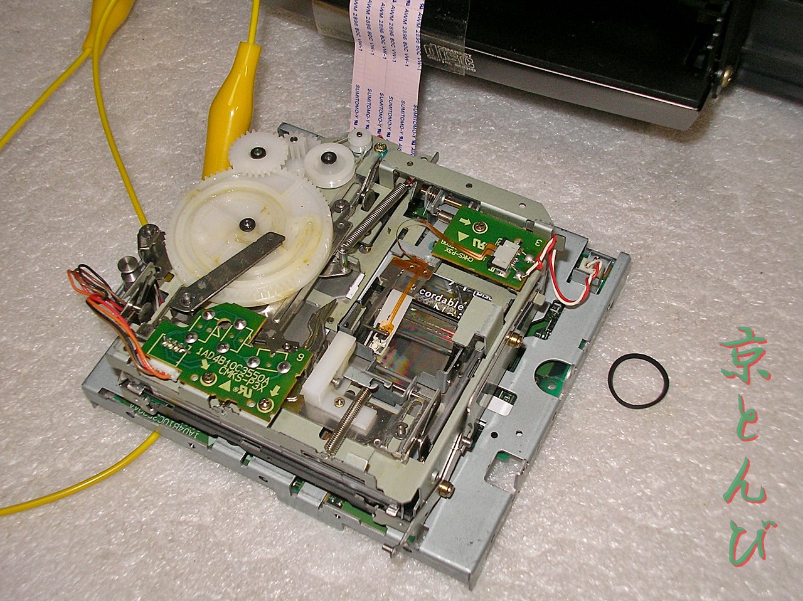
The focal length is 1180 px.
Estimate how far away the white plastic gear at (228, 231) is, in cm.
34.1
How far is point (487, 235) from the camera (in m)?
0.34
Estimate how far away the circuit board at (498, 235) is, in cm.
33.8
